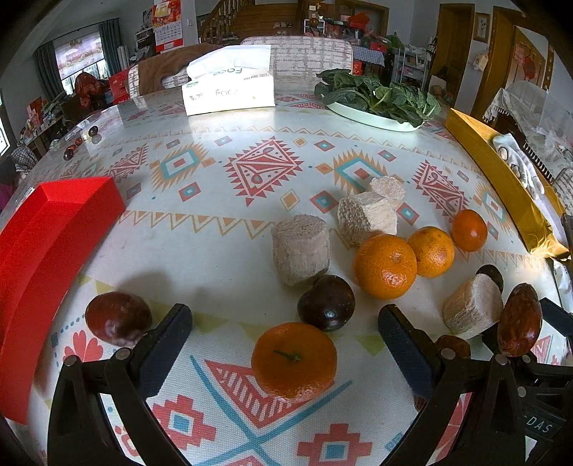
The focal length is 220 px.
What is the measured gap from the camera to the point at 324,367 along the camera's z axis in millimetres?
74

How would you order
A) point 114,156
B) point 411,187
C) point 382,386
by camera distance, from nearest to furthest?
point 382,386 → point 411,187 → point 114,156

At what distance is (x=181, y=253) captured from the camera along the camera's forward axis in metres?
0.138

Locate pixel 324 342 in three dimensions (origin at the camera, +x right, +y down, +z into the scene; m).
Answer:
(0.016, 0.041, 0.081)

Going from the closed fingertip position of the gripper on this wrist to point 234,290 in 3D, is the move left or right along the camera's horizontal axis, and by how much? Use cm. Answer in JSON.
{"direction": "left", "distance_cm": 3.0}

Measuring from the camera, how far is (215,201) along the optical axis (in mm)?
167

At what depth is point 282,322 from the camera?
113mm

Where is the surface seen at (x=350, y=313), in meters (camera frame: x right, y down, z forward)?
(0.031, 0.035, 0.099)

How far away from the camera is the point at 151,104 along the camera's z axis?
380mm

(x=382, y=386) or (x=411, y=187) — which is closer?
(x=382, y=386)

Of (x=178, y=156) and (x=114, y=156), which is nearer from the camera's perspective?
(x=178, y=156)

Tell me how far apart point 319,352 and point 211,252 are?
0.309 feet

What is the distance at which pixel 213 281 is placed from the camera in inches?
4.98

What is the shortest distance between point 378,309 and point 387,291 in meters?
0.020

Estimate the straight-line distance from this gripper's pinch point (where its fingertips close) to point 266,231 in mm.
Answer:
47

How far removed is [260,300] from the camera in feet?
0.394

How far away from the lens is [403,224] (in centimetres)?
15.4

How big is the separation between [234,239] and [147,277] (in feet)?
0.219

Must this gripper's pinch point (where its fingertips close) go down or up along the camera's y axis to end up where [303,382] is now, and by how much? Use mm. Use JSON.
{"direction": "down", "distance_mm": 17}

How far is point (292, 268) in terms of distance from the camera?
106 mm

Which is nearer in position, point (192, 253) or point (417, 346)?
point (417, 346)

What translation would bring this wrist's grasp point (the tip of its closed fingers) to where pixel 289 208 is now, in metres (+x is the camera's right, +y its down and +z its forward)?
(0.003, -0.059, 0.031)

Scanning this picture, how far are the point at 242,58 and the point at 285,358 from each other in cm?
36.9

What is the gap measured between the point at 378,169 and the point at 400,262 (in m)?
0.131

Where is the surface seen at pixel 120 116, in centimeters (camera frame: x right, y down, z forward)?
(-42.2, -31.8, 37.3)

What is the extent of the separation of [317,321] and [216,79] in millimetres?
330

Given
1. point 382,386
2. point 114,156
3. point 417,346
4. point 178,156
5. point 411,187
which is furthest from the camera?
point 114,156
